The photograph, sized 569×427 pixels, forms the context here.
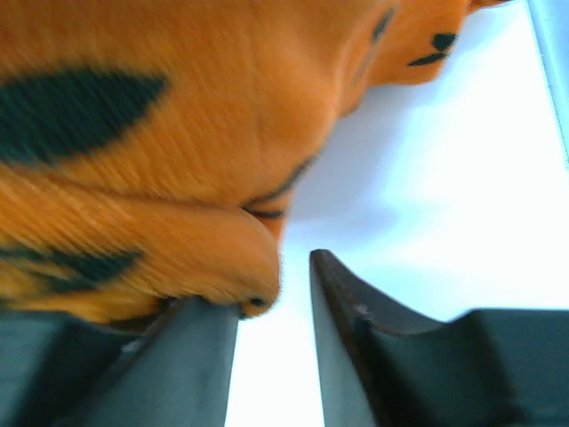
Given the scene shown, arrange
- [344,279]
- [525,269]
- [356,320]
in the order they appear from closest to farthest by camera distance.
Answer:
[356,320], [344,279], [525,269]

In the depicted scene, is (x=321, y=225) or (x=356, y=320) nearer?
(x=356, y=320)

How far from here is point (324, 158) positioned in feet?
1.08

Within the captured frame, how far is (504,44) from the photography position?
0.33 m

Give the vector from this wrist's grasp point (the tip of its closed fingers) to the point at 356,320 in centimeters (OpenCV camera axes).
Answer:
(1.8, 0.4, -7.7)

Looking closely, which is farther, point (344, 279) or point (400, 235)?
point (400, 235)

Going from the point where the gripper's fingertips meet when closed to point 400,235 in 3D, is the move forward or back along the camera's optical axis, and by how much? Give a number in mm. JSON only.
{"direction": "forward", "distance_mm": 164}

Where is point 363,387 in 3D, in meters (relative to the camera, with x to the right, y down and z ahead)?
(0.015, 0.033, 0.064)

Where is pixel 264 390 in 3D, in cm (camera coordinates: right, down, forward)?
(-1.6, 15.8, 30.5)

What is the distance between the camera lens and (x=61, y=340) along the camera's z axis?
0.103 ft

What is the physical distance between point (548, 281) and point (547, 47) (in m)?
0.22

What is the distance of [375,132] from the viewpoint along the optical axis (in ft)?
1.08

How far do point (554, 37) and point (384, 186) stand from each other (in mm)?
215

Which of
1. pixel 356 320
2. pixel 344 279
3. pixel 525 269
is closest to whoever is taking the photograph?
pixel 356 320

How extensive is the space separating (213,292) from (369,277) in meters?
0.24

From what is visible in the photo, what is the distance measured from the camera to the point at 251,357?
0.31 m

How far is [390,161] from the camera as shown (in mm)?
323

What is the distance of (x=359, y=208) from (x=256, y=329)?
5.65 inches

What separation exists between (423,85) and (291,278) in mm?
222

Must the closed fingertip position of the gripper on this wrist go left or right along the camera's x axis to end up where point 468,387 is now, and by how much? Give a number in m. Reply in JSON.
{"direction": "right", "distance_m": 0.022}

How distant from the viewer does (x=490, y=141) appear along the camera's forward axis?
321mm

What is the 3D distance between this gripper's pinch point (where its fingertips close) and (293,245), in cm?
17.1

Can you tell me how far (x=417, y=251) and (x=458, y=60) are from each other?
0.623 ft

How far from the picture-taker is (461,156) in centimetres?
32.0

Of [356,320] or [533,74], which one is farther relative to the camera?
[533,74]

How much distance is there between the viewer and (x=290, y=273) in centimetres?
31.7

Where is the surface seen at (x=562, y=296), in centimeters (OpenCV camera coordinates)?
(24.2, 7.4, 29.8)
